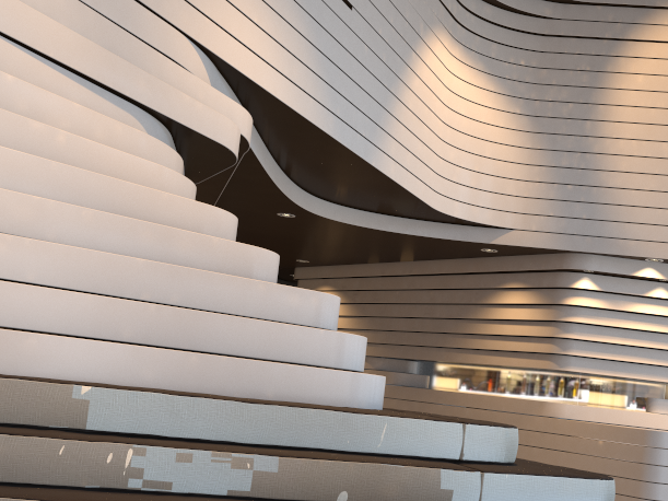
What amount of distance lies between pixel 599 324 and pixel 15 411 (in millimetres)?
8249

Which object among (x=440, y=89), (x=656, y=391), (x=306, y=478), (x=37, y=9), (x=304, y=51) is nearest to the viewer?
(x=306, y=478)

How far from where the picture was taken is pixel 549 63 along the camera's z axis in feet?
34.7

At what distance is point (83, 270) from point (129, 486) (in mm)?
955

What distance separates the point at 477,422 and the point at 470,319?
301 inches

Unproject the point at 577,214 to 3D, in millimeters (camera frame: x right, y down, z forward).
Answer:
(2611, -379, 10260)

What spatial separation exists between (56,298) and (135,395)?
1.72ft

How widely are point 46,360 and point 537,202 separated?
7.56 meters

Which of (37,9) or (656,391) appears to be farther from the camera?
(656,391)

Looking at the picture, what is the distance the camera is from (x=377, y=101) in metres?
8.26

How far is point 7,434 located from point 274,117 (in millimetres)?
4270

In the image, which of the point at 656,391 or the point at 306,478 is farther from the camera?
the point at 656,391

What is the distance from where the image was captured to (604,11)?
34.5ft

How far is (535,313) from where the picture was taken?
1092cm

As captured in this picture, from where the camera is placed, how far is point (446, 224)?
10.5 metres

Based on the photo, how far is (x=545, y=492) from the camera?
3.98 metres

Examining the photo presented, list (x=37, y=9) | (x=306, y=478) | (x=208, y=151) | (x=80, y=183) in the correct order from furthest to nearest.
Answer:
(x=208, y=151)
(x=37, y=9)
(x=80, y=183)
(x=306, y=478)

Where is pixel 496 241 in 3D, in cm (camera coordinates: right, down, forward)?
(176, -10, 1037)

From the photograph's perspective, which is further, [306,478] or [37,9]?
[37,9]

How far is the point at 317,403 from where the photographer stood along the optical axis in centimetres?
421

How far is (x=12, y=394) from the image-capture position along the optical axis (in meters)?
3.40

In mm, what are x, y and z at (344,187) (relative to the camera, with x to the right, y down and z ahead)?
(109, -597, 9308)

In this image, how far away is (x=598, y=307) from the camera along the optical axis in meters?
10.6
